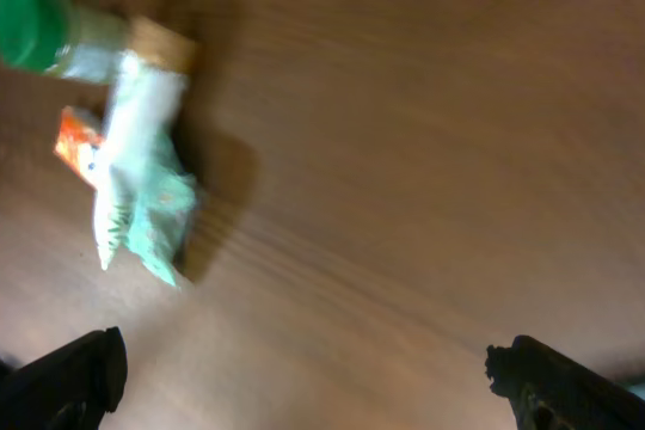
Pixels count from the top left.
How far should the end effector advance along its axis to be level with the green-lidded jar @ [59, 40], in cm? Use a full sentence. Measured along the approach axis, the fingertips are short of the green-lidded jar @ [59, 40] by 25.7 cm.
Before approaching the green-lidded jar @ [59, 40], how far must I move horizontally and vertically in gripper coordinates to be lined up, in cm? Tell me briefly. Shift 19.5 cm to the left and 7.0 cm up.
